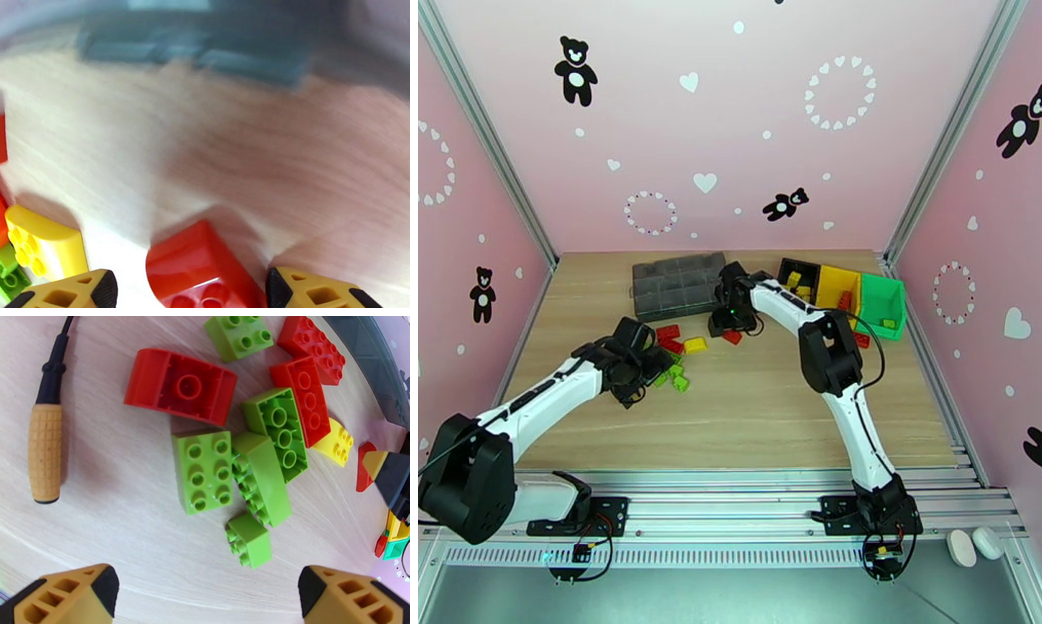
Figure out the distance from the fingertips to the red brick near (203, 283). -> Around 1.4 cm to the red brick near (203, 283).
